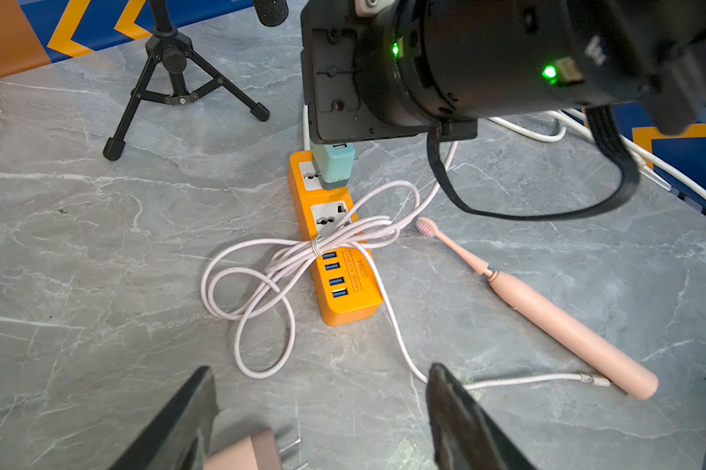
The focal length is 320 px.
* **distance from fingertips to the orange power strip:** 16.3 cm
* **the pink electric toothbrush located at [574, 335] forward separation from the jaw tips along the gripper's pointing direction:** 13.4 cm
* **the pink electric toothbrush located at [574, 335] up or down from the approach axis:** down
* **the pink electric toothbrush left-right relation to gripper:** right
